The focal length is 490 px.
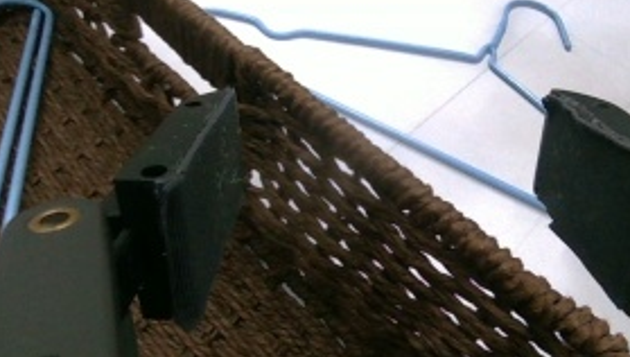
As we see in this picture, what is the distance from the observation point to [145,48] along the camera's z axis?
0.796 ft

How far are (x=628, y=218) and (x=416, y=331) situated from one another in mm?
101

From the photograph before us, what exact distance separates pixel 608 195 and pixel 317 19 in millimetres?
303

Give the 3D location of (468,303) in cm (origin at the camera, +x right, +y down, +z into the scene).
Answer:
(4.5, 3.7, 14.0)

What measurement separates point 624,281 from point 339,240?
0.107 meters

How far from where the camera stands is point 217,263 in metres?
0.099

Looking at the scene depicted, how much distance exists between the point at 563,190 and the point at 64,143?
0.256 metres

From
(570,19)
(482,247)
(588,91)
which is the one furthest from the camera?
(570,19)

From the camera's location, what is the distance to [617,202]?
0.269 ft

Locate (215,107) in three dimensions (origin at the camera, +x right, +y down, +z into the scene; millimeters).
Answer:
(-20, -15, 102)

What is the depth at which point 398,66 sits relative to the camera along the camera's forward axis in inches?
13.22

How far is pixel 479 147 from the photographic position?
0.299 meters

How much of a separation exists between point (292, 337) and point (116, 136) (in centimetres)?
14.8

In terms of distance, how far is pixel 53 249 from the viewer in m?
0.071

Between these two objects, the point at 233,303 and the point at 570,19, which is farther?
the point at 570,19

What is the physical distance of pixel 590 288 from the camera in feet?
0.818

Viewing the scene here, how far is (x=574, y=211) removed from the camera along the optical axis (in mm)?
95

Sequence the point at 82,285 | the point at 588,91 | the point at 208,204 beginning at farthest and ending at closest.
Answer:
the point at 588,91, the point at 208,204, the point at 82,285

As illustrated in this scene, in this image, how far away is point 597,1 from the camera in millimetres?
402

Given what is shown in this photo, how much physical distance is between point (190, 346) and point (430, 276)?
122mm

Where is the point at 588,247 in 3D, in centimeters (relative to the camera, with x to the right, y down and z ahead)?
(5.3, 1.3, 9.1)

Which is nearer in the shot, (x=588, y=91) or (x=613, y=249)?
(x=613, y=249)

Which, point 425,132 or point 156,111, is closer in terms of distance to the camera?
point 156,111
